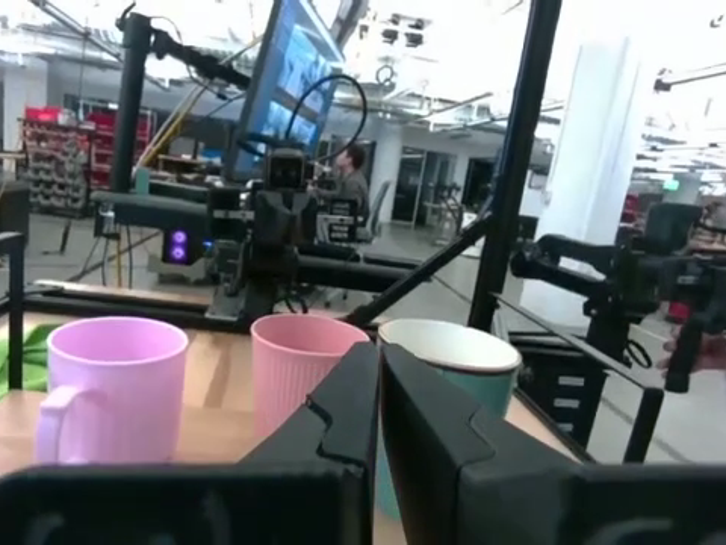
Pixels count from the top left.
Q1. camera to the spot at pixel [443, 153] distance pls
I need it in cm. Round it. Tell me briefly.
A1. Looks like 509 centimeters.

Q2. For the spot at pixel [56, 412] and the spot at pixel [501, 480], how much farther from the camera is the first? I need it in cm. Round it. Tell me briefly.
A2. 23 centimeters farther.

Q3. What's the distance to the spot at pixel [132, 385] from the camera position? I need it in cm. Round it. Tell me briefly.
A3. Roughly 30 centimeters from the viewpoint.

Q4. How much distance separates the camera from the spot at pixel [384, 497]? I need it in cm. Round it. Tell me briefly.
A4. The depth is 33 centimeters.

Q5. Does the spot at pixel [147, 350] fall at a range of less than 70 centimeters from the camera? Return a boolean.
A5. True

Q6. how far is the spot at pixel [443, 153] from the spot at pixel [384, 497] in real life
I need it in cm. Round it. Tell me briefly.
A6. That's roughly 502 centimeters.

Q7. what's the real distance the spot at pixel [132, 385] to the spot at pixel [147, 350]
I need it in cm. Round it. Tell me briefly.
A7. About 6 centimeters.

